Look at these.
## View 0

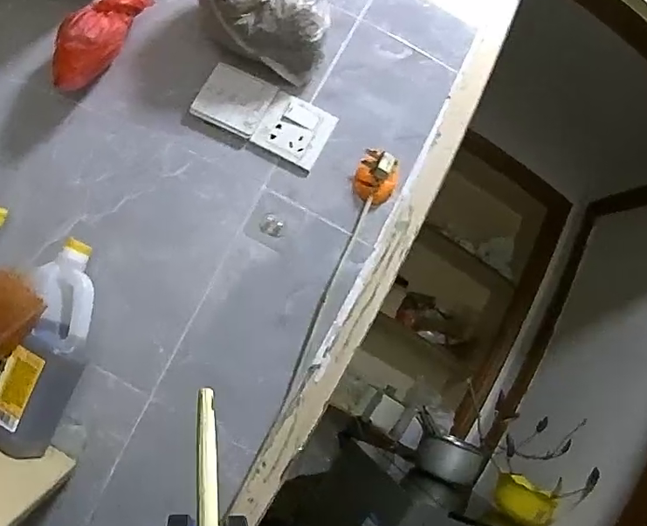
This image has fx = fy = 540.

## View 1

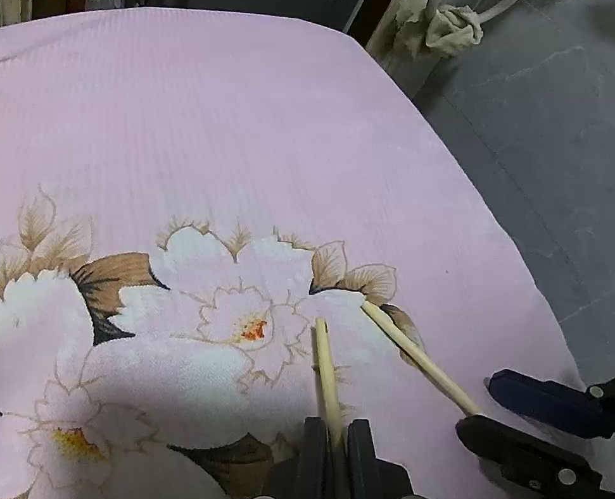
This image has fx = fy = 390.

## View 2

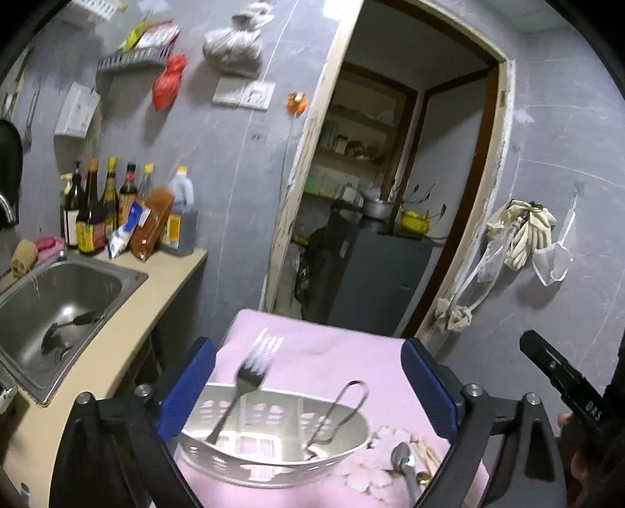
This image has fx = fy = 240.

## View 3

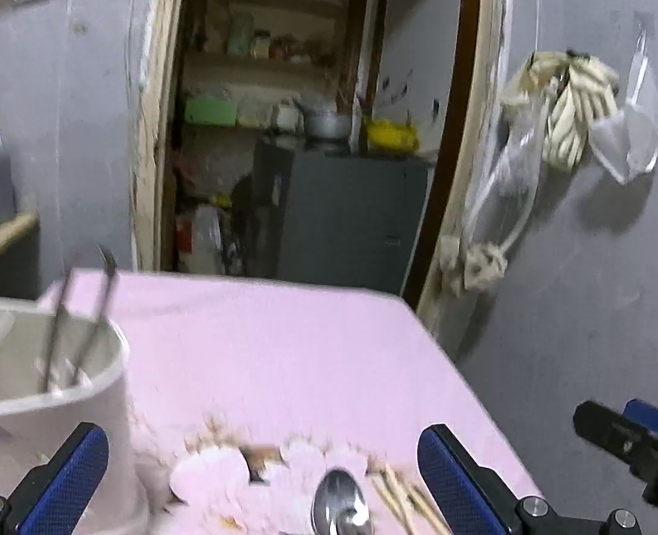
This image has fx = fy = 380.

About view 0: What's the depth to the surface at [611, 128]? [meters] 1.66
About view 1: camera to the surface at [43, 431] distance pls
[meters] 0.09
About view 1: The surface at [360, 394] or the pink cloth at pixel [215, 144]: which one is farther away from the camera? pink cloth at pixel [215, 144]
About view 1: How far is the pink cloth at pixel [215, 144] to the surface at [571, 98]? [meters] 0.63
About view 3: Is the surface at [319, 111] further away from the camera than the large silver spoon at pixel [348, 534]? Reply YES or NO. YES
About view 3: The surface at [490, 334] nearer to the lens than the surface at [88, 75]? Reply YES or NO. NO
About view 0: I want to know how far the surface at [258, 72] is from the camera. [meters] 0.67
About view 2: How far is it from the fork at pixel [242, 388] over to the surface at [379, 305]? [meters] 1.21
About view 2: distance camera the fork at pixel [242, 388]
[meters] 0.19
